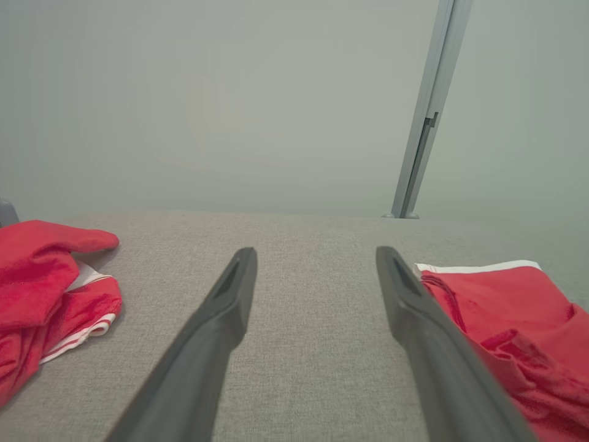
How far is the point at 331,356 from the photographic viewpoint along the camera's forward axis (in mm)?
230

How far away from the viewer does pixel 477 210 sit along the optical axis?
80.0 centimetres

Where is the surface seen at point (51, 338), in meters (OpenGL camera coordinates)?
(-0.182, -0.088, -0.232)

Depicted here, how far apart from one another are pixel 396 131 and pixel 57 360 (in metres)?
0.696

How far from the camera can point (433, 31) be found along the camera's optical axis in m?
0.599

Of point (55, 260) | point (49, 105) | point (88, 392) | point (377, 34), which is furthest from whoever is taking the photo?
point (49, 105)

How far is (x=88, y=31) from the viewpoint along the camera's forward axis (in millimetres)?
603

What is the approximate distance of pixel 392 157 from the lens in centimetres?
72.1

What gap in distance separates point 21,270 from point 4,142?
0.667 m

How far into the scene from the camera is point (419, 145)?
0.719m

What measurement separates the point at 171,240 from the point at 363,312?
251 millimetres

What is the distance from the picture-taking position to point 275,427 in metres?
0.187

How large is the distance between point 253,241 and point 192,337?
316 millimetres

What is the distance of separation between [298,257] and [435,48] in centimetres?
56.6

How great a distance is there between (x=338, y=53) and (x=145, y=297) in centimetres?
57.7

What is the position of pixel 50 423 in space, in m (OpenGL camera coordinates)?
(-0.153, -0.127, -0.189)

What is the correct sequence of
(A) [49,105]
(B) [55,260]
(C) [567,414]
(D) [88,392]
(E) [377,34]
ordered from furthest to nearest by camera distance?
1. (A) [49,105]
2. (E) [377,34]
3. (B) [55,260]
4. (D) [88,392]
5. (C) [567,414]

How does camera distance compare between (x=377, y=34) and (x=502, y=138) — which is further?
(x=502, y=138)

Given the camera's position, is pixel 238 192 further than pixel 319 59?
Yes

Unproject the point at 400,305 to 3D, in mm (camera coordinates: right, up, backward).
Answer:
(27, -22, -74)

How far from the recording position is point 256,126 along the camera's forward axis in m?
0.689

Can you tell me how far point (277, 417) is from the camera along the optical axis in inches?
7.54

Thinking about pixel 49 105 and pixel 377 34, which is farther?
pixel 49 105
